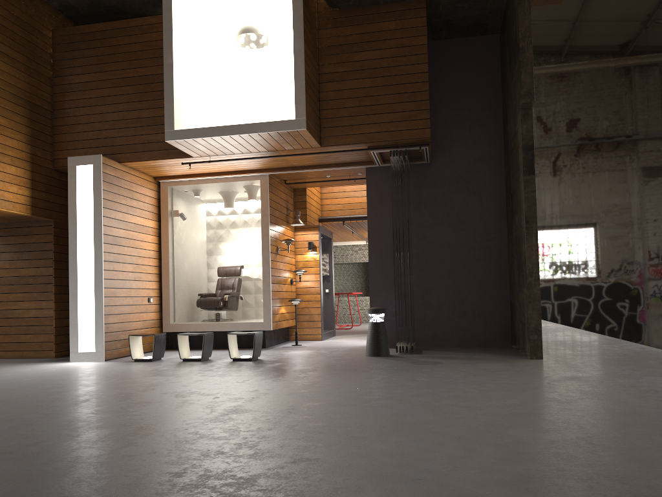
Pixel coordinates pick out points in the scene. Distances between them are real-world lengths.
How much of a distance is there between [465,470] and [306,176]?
827 cm

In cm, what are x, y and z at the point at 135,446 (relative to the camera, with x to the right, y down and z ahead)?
(-115, 100, 338)

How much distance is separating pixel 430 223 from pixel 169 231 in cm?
461

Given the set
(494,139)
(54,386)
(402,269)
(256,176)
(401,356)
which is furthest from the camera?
(256,176)

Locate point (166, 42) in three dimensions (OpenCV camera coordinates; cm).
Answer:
(-228, -325, 793)

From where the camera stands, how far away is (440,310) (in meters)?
9.40

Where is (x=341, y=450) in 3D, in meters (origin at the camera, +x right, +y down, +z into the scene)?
(0.06, 0.95, 3.16)

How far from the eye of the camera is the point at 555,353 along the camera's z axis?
308 inches

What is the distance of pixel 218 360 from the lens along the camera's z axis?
8119 millimetres

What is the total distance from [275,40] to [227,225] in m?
3.87

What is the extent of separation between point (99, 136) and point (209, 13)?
267 centimetres

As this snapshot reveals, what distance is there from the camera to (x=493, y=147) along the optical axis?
9.32m

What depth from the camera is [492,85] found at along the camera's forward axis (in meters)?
9.35

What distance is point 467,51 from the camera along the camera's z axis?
944 cm

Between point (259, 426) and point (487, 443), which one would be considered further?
point (259, 426)

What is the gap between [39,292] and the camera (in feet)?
30.3

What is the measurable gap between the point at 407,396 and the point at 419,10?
5.92 metres

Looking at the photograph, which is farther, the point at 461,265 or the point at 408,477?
the point at 461,265

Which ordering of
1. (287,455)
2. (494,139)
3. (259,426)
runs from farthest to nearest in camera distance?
(494,139) > (259,426) > (287,455)

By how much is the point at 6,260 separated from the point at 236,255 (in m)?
4.11

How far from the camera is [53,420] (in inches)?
165

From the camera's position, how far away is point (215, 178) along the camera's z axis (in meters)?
10.1

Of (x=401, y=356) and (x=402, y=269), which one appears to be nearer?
(x=401, y=356)
